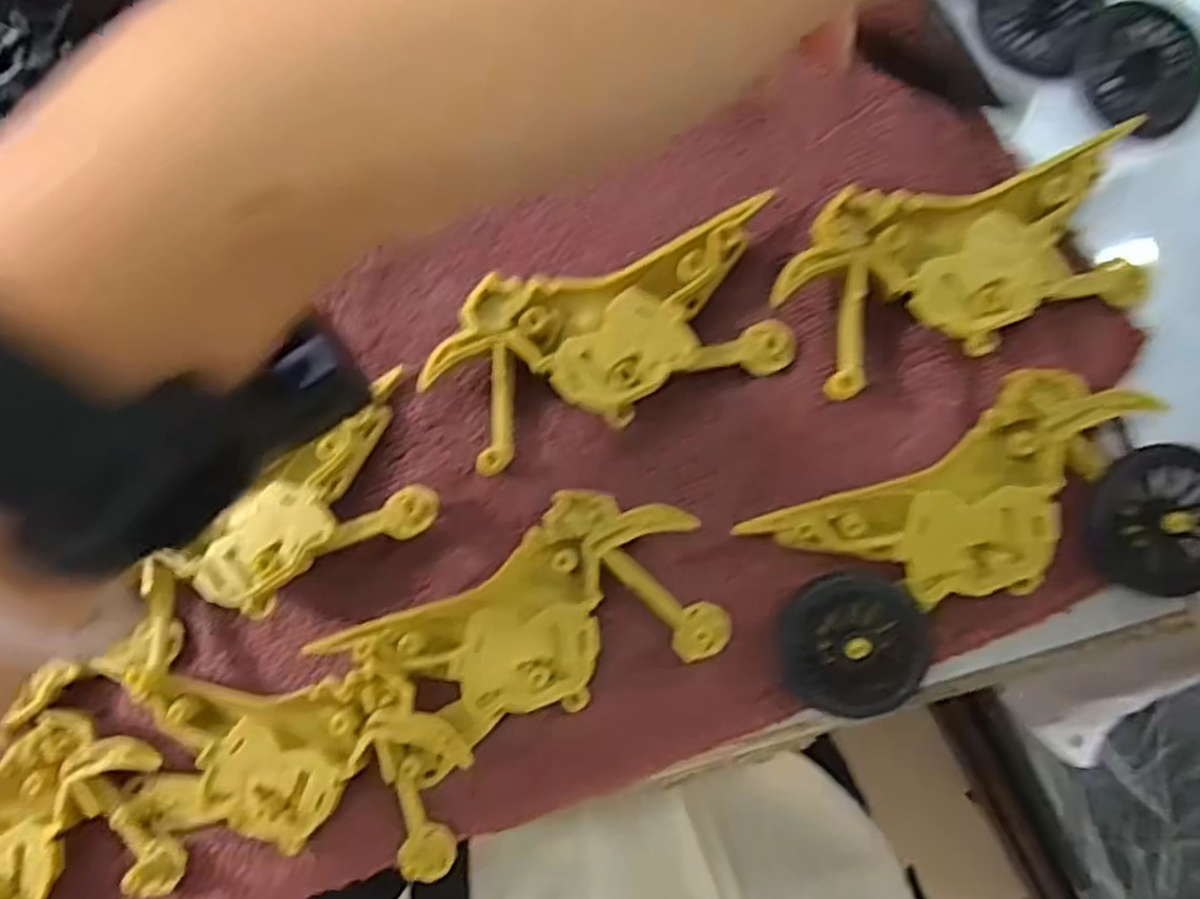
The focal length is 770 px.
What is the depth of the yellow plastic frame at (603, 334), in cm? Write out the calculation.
Endpoints: (477, 470), (771, 190)
Real span ~ 11.5 cm
Apparent span = sqrt((771 - 477)**2 + (470 - 190)**2) = 406 px
Depth = focal length * real span / apparent span = 770 * 11.5 / 406 = 21.8 cm
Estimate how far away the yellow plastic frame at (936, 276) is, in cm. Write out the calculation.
Endpoints: (825, 394), (1140, 120)
Real span ~ 11.3 cm
Apparent span = sqrt((1140 - 825)**2 + (394 - 120)**2) = 417 px
Depth = focal length * real span / apparent span = 770 * 11.3 / 417 = 20.9 cm
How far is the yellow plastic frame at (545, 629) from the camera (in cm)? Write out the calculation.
Endpoints: (308, 654), (677, 508)
Real span ~ 10.8 cm
Apparent span = sqrt((677 - 308)**2 + (654 - 508)**2) = 397 px
Depth = focal length * real span / apparent span = 770 * 10.8 / 397 = 20.9 cm
